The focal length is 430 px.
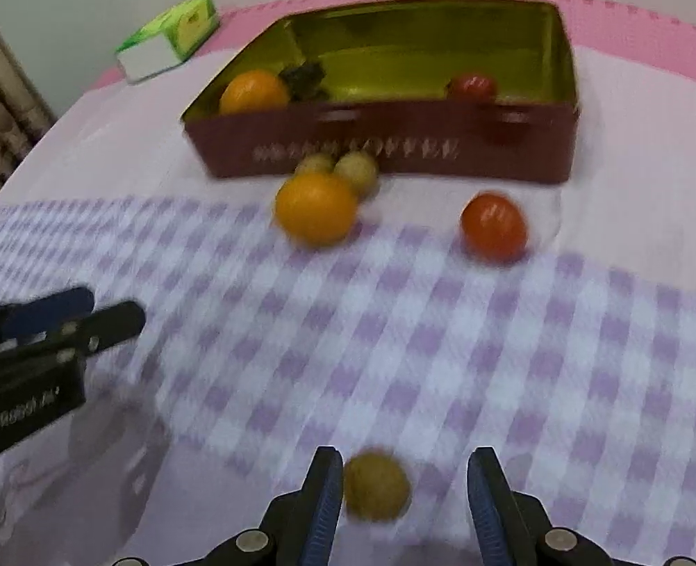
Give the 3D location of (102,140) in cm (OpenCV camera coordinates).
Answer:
(-28.3, -17.2, 41.8)

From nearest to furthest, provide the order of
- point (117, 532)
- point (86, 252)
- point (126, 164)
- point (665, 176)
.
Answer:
point (117, 532) < point (665, 176) < point (86, 252) < point (126, 164)

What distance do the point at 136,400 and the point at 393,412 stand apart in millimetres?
136

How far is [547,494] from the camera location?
128 mm

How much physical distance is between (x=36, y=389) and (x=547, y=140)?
0.231 meters

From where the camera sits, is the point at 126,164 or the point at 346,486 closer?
the point at 346,486

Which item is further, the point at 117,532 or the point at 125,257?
the point at 125,257

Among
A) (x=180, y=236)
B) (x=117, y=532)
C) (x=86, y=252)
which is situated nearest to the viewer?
(x=117, y=532)

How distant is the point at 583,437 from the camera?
13.5 cm

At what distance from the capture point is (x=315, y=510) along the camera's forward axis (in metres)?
0.085

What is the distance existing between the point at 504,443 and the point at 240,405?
0.372 ft

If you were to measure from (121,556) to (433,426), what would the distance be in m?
0.165

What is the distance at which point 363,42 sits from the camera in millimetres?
342

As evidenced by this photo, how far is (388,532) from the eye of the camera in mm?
137

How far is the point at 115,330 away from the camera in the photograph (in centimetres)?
17.2

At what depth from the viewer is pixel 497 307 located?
0.576 feet

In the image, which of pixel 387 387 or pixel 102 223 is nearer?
pixel 387 387

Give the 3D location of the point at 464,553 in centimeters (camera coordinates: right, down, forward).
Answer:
(3.9, 9.4, 12.5)

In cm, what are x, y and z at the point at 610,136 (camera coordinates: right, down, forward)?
(15.7, -9.8, 22.1)

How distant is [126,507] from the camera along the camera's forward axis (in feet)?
0.557

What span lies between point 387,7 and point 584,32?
0.599 ft

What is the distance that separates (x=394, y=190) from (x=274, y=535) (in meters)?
0.189

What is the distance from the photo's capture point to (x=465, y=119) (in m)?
0.192
